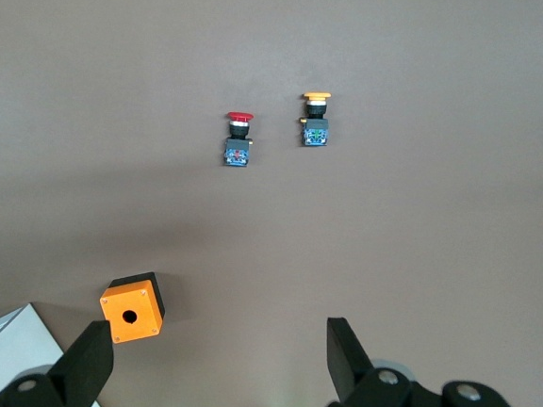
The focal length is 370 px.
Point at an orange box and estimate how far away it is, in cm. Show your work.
Position in the image: (131, 301)
Endpoints: (125, 278), (140, 337)
Size in pixels = sqrt((140 - 125)^2 + (337 - 278)^2) = 61 px
Real size ≈ 9.4 cm
Depth = focal length * real size / size in pixels = 370 * 9.4 / 61 = 57.0 cm
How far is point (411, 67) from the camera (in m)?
0.542
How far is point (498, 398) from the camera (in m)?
0.095
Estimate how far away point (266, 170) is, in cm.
56.6
